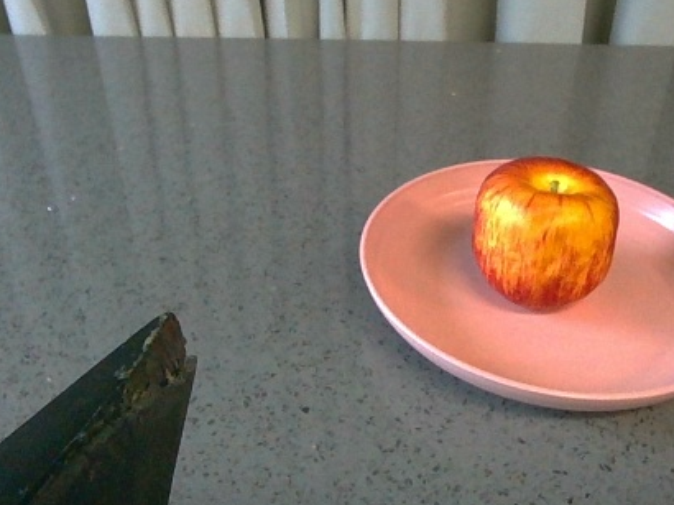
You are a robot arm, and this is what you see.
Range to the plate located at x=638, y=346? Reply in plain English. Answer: The plate located at x=638, y=346 appears at a camera distance of 30.9 cm.
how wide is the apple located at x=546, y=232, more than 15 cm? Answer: No.
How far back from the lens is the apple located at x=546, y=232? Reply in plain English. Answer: Relative to the camera, the apple located at x=546, y=232 sits at a depth of 29.4 cm.
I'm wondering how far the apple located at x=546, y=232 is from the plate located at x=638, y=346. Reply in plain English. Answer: Measured point to point, the plate located at x=638, y=346 and the apple located at x=546, y=232 are 7.4 cm apart.
